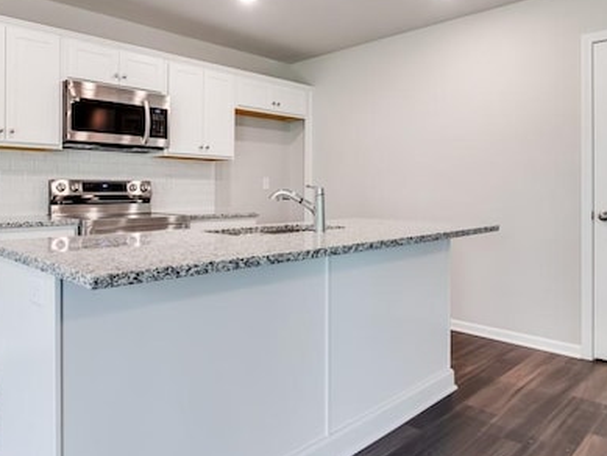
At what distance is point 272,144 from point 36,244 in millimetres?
3562

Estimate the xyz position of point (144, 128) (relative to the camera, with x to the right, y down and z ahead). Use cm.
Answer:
(-115, -72, 348)

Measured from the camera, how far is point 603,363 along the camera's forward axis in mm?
3270

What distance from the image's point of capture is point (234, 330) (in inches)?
64.5

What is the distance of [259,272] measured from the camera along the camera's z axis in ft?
5.62

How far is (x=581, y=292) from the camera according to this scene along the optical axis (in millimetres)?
3335

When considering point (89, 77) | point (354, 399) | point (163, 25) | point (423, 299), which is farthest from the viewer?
point (163, 25)

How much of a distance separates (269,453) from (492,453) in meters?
0.99

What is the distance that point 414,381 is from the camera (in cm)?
250

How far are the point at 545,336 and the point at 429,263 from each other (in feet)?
4.88

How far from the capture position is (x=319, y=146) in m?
4.83

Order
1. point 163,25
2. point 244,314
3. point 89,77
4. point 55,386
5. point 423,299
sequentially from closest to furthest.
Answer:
1. point 55,386
2. point 244,314
3. point 423,299
4. point 89,77
5. point 163,25

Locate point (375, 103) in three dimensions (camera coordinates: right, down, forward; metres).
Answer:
(0.63, -1.10, 4.35)

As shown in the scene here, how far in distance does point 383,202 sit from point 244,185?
133cm

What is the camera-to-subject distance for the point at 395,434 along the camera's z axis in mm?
2274

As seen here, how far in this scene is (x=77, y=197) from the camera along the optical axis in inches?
135

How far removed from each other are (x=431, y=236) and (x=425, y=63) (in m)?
2.29

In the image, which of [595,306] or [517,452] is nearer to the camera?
[517,452]

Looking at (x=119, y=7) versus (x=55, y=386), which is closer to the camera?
(x=55, y=386)

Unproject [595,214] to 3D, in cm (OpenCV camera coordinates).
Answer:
(186, -9, 325)

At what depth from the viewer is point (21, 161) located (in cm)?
321

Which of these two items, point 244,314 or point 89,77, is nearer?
point 244,314

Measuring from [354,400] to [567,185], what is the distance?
220 cm
